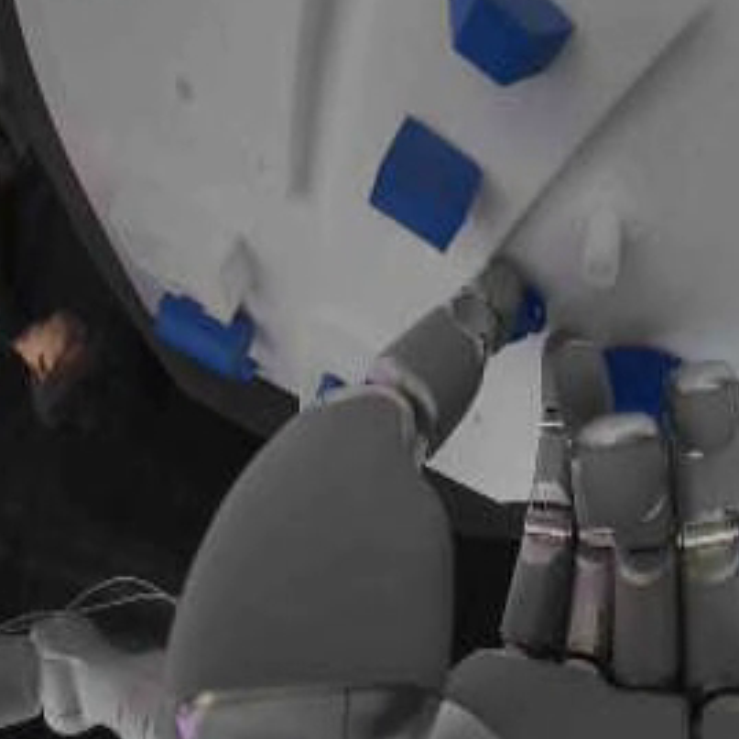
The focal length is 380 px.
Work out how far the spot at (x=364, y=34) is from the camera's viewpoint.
Approximately 82mm
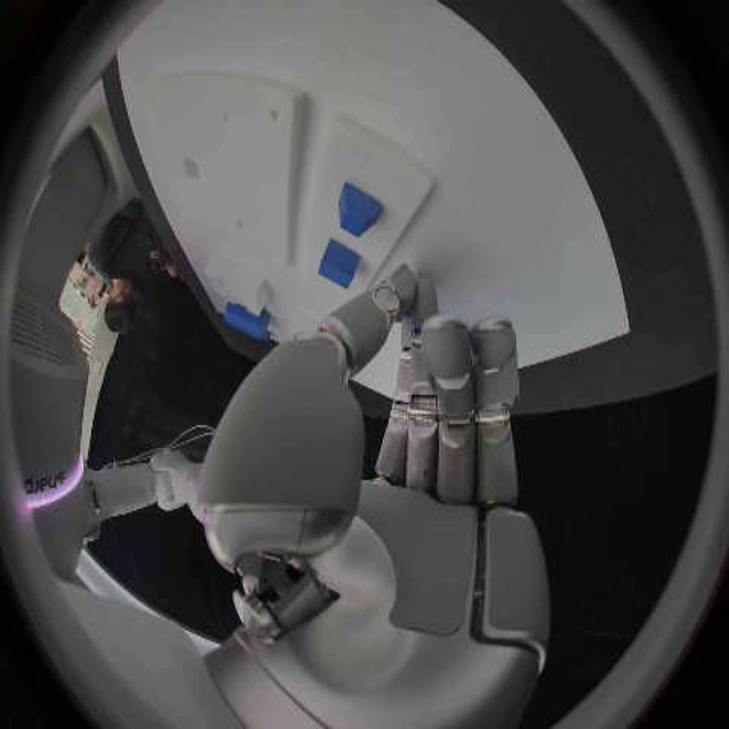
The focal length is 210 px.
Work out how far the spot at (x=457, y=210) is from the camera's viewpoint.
Approximately 89mm
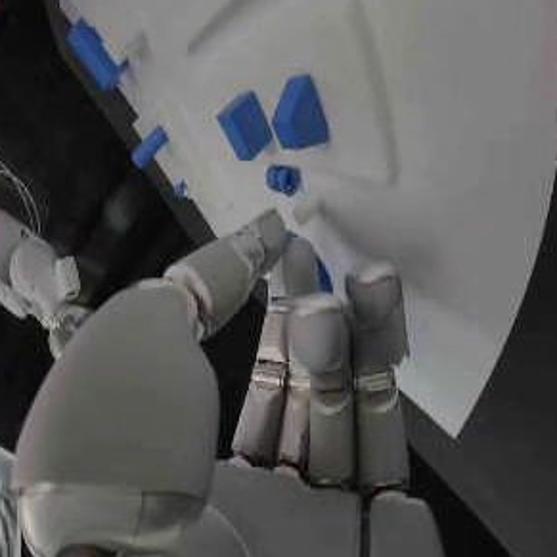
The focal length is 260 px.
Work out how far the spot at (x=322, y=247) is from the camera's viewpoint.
Approximately 174mm
